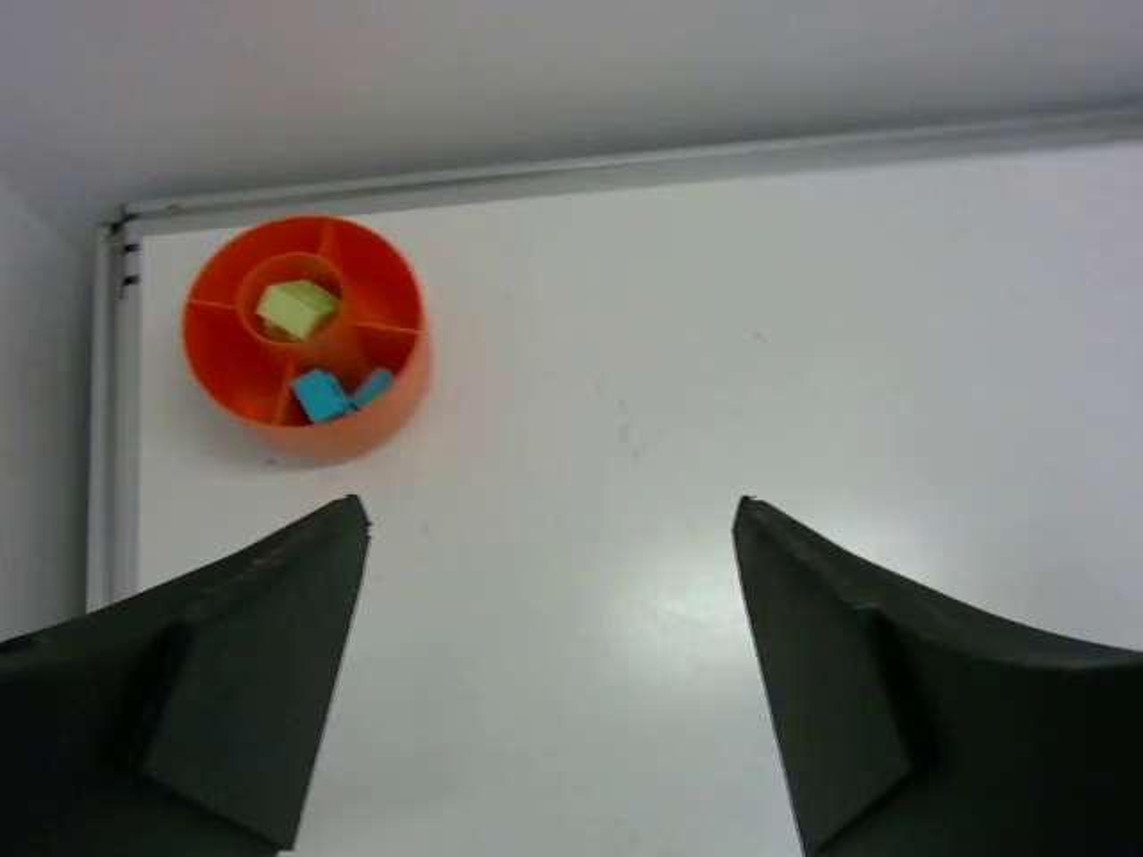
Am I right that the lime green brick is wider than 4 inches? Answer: No
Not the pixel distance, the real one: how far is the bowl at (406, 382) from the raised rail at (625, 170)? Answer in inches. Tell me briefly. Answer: It comes to 11.6 inches.
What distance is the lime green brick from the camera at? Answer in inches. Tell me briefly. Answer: That's 16.1 inches.
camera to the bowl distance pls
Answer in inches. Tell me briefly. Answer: Roughly 17.6 inches.
